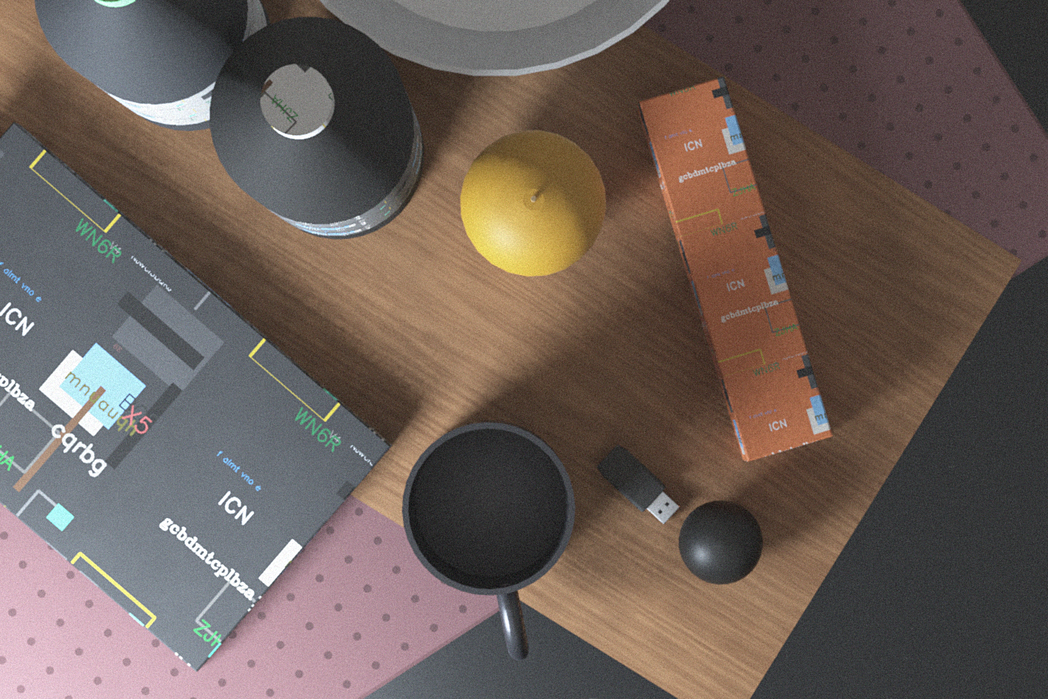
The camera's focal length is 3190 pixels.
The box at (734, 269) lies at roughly 5.3 feet from the camera.
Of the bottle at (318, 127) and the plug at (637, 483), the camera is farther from the plug.
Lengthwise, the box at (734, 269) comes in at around 0.6 feet.
